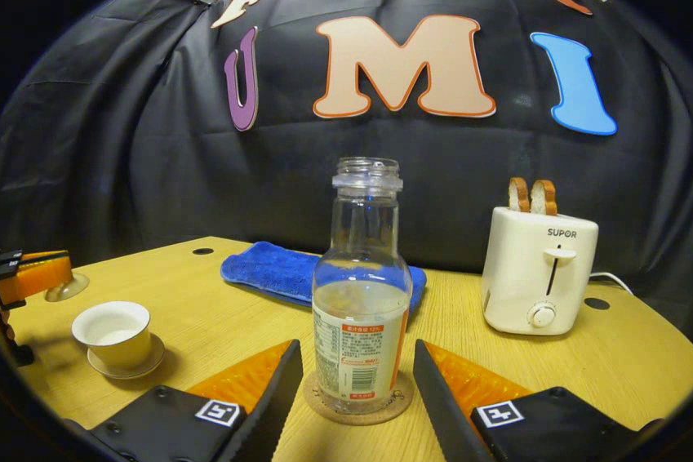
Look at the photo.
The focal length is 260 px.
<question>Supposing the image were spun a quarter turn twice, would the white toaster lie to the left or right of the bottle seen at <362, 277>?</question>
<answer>Left.</answer>
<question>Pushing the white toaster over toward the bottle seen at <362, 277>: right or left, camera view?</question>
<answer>Left.</answer>
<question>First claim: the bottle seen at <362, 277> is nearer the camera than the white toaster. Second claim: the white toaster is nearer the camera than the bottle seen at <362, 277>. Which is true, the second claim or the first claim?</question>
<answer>The first claim.</answer>
